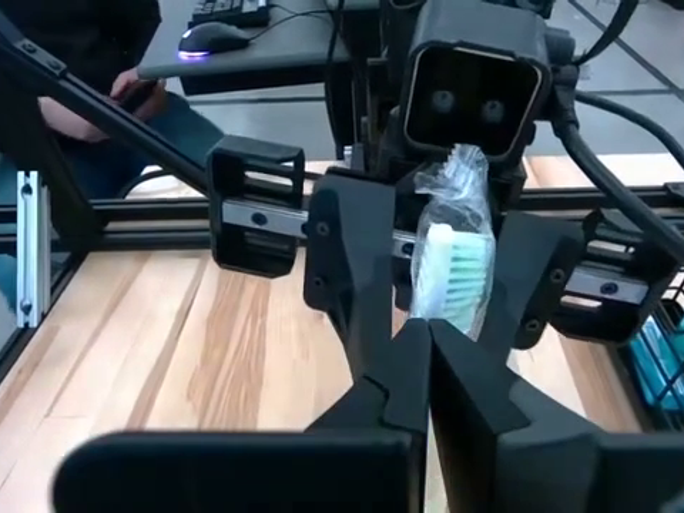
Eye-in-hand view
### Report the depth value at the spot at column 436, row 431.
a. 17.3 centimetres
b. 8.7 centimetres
b

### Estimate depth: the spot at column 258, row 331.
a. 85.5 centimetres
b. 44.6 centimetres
b

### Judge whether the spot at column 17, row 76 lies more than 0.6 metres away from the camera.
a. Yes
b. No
b

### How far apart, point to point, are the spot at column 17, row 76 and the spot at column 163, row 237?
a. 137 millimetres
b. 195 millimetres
b

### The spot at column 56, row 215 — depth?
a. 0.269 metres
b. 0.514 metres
b

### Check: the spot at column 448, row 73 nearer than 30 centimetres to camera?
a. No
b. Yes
b

